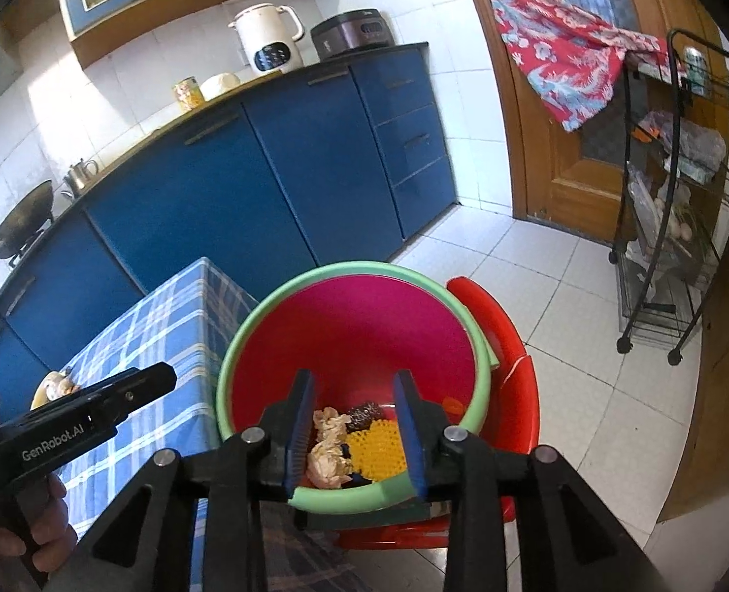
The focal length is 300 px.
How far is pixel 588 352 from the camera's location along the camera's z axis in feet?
2.195

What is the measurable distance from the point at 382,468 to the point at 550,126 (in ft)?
3.671

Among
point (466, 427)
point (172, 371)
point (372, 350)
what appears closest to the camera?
point (172, 371)

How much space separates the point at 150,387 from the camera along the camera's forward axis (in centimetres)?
13.4

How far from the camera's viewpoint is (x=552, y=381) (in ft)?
2.159

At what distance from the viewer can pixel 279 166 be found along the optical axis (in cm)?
75.6

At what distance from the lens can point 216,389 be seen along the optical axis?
0.257m

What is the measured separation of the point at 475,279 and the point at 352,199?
0.500 metres

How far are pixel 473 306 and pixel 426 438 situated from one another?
256 millimetres

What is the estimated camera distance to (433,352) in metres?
0.345

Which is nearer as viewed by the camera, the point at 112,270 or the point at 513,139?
the point at 112,270

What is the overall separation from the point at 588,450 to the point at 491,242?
846mm

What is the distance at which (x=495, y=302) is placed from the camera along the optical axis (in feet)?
0.959

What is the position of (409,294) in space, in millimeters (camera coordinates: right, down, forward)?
(48, -2, 320)

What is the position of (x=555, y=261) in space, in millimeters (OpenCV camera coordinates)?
(698, -128, 940)

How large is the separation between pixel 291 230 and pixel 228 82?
58.5 centimetres

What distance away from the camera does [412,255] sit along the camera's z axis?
1.199 meters

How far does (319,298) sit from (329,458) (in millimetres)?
198

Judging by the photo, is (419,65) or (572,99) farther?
(419,65)

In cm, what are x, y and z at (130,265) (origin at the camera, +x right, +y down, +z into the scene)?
(-56.9, -7.7, 57.3)

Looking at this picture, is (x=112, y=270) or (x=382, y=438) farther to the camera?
(x=112, y=270)

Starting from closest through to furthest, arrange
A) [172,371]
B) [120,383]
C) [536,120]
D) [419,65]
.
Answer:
1. [120,383]
2. [172,371]
3. [536,120]
4. [419,65]

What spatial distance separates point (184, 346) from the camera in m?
0.292
